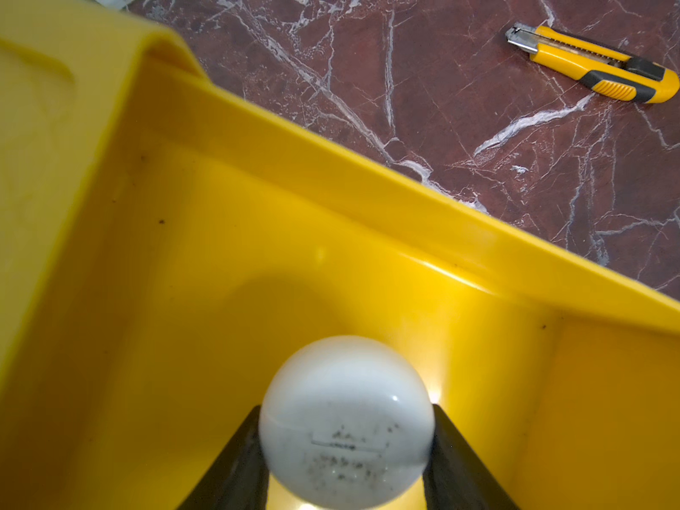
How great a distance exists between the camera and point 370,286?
118 millimetres

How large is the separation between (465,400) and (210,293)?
113 mm

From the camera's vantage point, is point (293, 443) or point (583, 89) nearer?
point (293, 443)

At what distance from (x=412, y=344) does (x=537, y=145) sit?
0.849 ft

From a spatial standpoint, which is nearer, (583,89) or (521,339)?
(521,339)

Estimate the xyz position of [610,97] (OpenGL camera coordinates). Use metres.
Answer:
(0.265, 0.144, -0.272)

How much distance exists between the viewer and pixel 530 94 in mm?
275

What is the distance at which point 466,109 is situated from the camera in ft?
0.906

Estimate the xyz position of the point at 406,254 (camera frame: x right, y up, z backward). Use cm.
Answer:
(2.8, 0.0, -11.8)

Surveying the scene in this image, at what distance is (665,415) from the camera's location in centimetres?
8.0

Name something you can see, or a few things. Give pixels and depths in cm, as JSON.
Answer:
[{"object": "white earphone case", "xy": [346, 424], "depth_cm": 7.2}]

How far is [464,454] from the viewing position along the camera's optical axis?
0.228ft

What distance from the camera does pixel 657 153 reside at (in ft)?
0.874

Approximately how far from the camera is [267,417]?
0.075 meters

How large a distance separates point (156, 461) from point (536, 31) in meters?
0.406

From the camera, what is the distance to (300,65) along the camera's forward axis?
286 millimetres

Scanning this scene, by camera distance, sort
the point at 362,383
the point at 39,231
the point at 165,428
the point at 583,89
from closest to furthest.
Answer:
the point at 39,231
the point at 362,383
the point at 165,428
the point at 583,89

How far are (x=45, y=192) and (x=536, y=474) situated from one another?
0.546 ft
